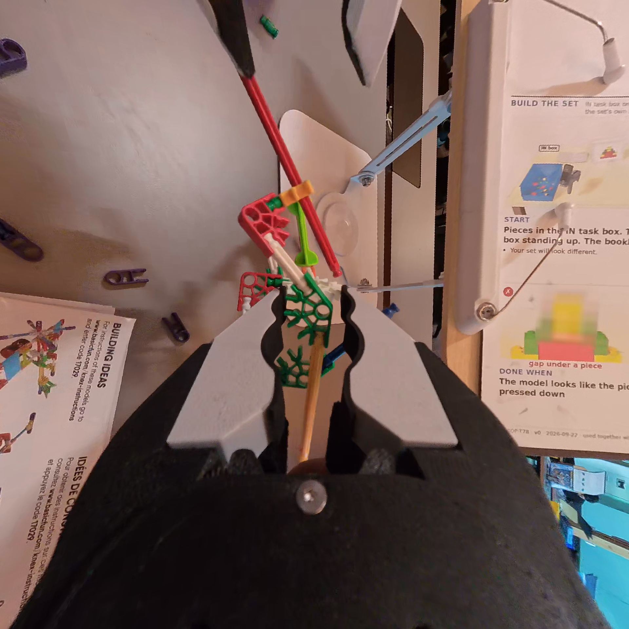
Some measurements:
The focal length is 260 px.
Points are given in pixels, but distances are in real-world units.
Operator: distance the spot at pixel x=614, y=538 and the spot at pixel x=427, y=371
Robot: 6470 mm
Operator: How far does the spot at pixel x=553, y=366 sit from the spot at pixel x=429, y=314?
Robot: 344 mm
Operator: Which one's nearer, the spot at pixel x=72, y=24 or the spot at pixel x=427, y=371?
Robot: The spot at pixel x=427, y=371
Operator: Is the spot at pixel x=420, y=265 nearer to the point the photo was taken from than the spot at pixel x=335, y=240? Yes or no?
Robot: No
